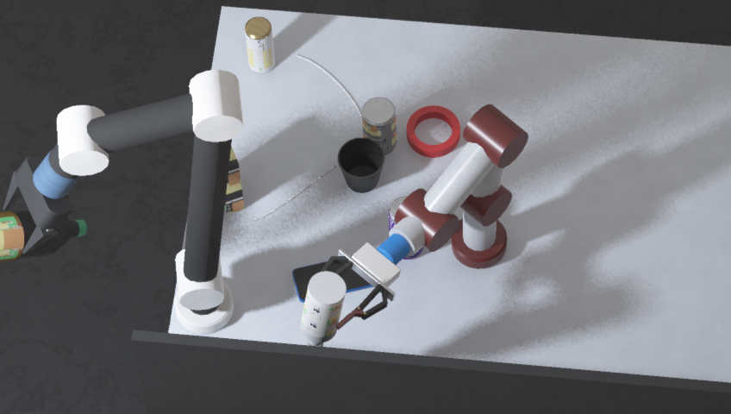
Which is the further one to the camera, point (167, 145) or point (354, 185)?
point (167, 145)

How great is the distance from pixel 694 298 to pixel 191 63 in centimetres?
163.3

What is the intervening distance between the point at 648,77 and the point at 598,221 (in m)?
0.347

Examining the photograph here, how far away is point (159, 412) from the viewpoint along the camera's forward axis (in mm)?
5189

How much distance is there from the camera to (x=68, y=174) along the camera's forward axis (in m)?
4.832

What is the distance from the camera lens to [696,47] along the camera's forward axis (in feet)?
18.364

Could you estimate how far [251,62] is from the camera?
556.9cm

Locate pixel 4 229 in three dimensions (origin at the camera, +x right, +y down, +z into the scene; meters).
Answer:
(-0.640, 0.041, 4.952)

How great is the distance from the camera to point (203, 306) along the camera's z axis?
205.88 inches

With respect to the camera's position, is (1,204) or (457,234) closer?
(457,234)

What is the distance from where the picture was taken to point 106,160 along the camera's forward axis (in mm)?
4790

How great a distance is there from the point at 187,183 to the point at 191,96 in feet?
5.327

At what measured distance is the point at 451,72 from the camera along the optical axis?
558.3 centimetres

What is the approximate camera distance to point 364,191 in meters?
5.441

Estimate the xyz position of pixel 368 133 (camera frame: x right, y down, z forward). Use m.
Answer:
(0.006, -0.143, 5.426)

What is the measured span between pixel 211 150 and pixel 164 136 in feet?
0.292

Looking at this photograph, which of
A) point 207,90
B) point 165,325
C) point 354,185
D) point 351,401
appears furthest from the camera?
point 165,325

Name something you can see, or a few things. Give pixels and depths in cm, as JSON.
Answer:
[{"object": "can", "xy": [259, 45], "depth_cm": 549.9}]
